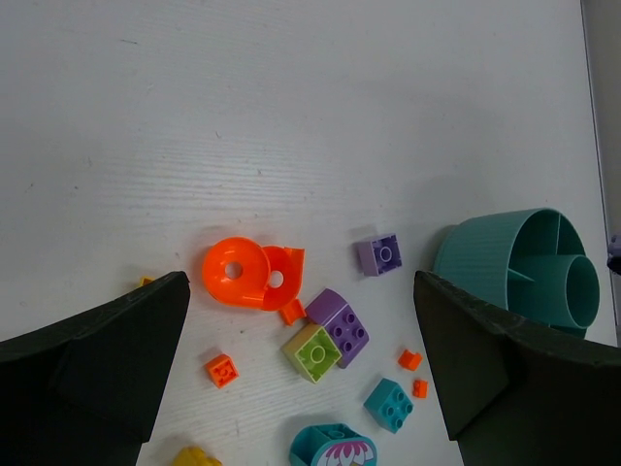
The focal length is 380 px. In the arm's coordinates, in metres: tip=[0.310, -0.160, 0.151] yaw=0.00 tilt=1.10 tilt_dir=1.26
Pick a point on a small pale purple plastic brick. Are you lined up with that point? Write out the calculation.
Small pale purple plastic brick: at (328, 311)
Spot straight below the gripper: (209, 283)
Gap right in the picture ≈ 0.097 m
Gap up in the picture ≈ -0.022 m
Picture right, in the arm's axes = (cos(yaw), sin(yaw)) = (cos(0.00), sin(0.00)) = (1.000, 0.000)
Picture up, in the arm's axes = (-sin(yaw), cos(yaw)) = (0.000, 1.000)
Move = gap right * picture right + gap up * picture up = 0.097 * (1.000, 0.000) + (-0.022) * (0.000, 1.000) = (0.097, -0.022) m
Target = tip + move = (0.310, -0.160) + (0.097, -0.022) = (0.407, -0.182) m
Length of the move = sqrt(0.097^2 + (-0.022)^2) = 0.099 m
Lined up (within 0.02 m)? 0.099 >= 0.02, so no
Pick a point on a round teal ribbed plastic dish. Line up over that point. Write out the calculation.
Round teal ribbed plastic dish: at (520, 261)
Spot straight below the gripper: (209, 283)
Gap right in the picture ≈ 0.280 m
Gap up in the picture ≈ 0.019 m
Picture right, in the arm's axes = (cos(yaw), sin(yaw)) = (cos(0.00), sin(0.00)) = (1.000, 0.000)
Picture up, in the arm's axes = (-sin(yaw), cos(yaw)) = (0.000, 1.000)
Move = gap right * picture right + gap up * picture up = 0.280 * (1.000, 0.000) + 0.019 * (0.000, 1.000) = (0.280, 0.019) m
Target = tip + move = (0.310, -0.160) + (0.280, 0.019) = (0.590, -0.141) m
Length of the move = sqrt(0.280^2 + 0.019^2) = 0.281 m
Already lined up (within 0.02 m)? 0.281 >= 0.02, so no
